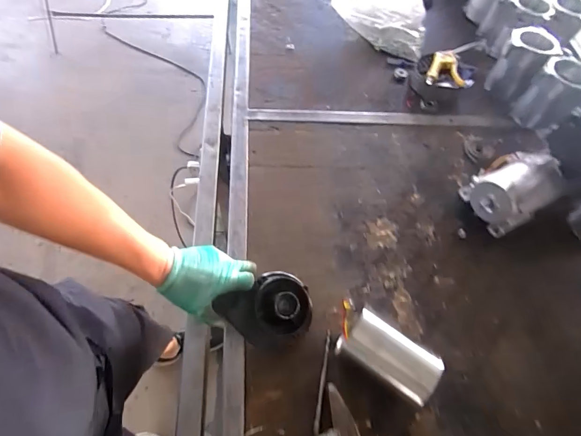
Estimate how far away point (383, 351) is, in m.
0.489
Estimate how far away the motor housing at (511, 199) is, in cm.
67.5
